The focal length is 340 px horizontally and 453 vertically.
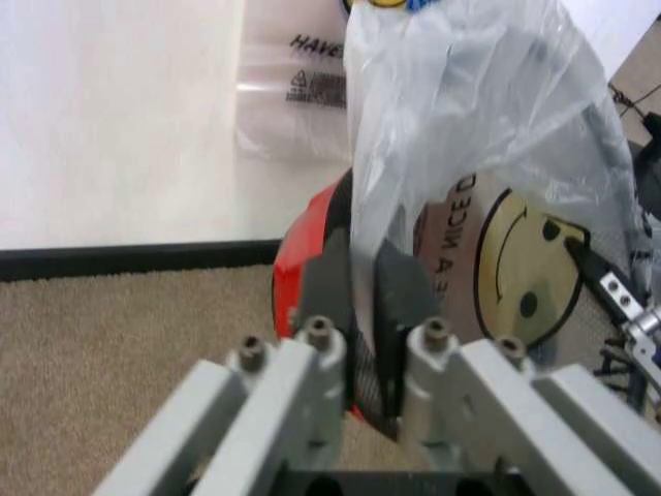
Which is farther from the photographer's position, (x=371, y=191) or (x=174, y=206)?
(x=174, y=206)

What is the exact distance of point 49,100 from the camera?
0.365m

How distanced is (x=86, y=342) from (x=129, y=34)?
13.73 inches

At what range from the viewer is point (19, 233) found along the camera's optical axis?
0.462 metres

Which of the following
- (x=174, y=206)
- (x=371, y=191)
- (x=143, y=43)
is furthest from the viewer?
(x=174, y=206)

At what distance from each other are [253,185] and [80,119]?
8.80 inches

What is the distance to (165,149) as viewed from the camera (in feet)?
1.446

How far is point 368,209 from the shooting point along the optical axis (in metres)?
0.131

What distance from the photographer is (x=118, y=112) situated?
39.3 cm

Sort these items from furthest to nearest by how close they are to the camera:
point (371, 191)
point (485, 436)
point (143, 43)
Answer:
point (143, 43) → point (371, 191) → point (485, 436)

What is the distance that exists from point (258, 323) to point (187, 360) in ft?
0.404

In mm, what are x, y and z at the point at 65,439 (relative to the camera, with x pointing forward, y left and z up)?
(439, 348, -184)

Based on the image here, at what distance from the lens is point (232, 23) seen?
367 mm

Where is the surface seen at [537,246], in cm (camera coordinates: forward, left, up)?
(29.5, -18.3, 0.4)

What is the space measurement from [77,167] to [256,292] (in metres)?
0.304

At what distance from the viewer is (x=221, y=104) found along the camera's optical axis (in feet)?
1.387

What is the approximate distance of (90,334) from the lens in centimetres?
50.6

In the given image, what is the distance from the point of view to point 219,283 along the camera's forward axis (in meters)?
0.607

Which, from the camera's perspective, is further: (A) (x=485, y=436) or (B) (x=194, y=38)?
(B) (x=194, y=38)

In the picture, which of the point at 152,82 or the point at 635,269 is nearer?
the point at 635,269

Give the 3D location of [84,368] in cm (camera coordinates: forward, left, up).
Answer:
(48.3, 35.7, -12.6)

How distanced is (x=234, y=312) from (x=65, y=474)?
0.272 meters

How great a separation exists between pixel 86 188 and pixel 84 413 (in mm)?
231
